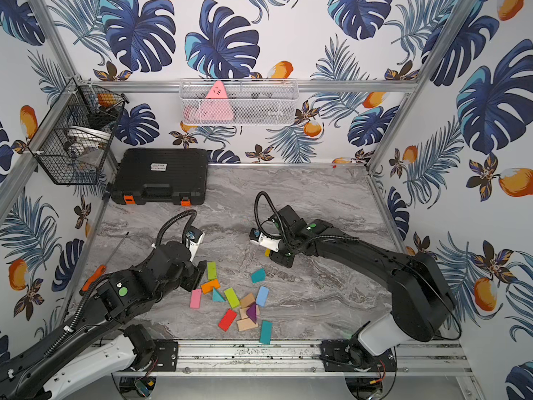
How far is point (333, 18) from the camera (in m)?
0.80
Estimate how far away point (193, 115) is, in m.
0.93
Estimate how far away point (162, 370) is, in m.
0.73
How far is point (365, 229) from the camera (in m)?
1.03
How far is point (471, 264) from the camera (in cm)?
74.3
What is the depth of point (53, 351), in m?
0.43
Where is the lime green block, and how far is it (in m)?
(230, 293), 0.871 m
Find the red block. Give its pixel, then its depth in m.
(225, 323), 0.825 m
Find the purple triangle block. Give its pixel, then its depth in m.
(252, 312), 0.808 m
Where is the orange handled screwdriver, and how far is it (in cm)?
(99, 272), 90.8 cm
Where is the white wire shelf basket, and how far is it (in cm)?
(206, 102), 93.3 cm
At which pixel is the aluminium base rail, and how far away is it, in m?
(218, 357), 0.774 m
